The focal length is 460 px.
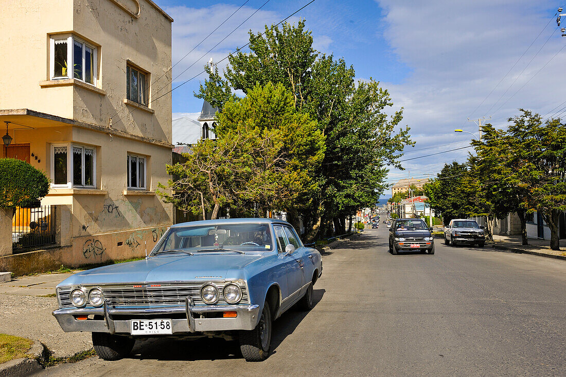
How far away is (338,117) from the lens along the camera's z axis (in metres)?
23.9

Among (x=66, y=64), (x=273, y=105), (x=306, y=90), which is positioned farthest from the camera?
(x=306, y=90)

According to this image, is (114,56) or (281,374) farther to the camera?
(114,56)

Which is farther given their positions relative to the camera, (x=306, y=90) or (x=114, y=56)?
(x=306, y=90)

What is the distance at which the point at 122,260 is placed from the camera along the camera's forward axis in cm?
1557

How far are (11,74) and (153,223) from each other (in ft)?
23.2

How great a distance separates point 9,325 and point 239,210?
10.4 metres

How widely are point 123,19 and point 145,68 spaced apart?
2.03 meters

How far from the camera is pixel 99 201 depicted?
1459 centimetres

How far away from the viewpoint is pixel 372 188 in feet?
103

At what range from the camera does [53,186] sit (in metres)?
13.6

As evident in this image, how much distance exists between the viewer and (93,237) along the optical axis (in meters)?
14.0

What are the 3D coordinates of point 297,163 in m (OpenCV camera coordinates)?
(0.57, -0.99, 17.86)

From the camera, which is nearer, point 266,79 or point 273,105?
point 273,105

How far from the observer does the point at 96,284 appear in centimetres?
483

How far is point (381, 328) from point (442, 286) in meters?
4.51

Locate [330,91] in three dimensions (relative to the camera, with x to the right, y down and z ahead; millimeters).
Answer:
(2398, -4887, 23156)

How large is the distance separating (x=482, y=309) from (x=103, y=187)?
11.8 metres

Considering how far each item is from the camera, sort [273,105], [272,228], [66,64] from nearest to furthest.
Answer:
[272,228] < [66,64] < [273,105]

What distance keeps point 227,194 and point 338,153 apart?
12.3m

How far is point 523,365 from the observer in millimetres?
4797

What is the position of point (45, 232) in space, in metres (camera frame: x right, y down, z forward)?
(-6.30, 1.15, 12.16)

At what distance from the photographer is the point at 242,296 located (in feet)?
15.1
